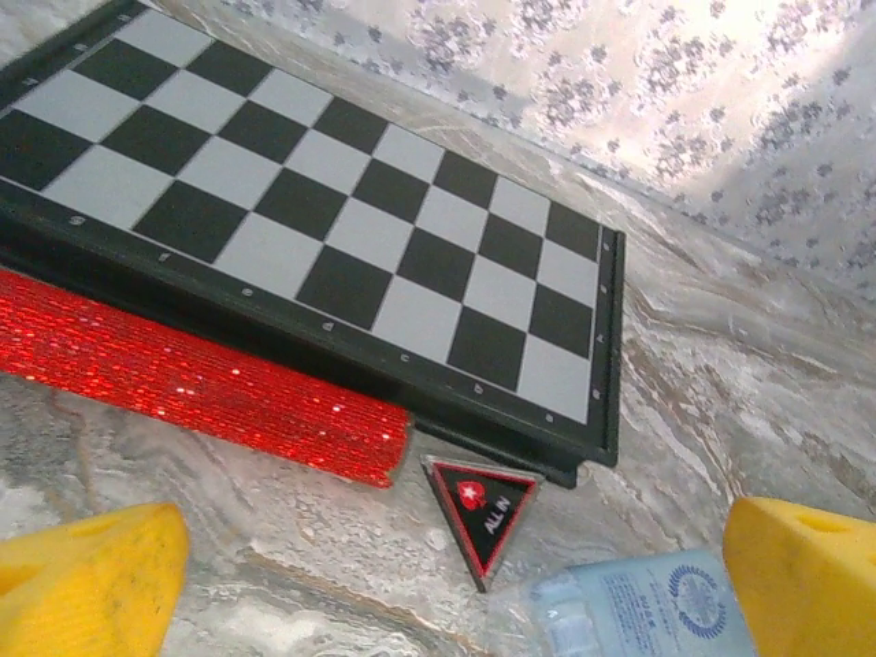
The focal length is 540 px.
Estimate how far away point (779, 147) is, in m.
0.463
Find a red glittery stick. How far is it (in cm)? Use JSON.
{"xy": [65, 341], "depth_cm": 21.0}
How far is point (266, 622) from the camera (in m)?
0.217
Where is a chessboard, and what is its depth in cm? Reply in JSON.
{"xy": [186, 184], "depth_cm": 26.7}
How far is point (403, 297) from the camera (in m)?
0.278
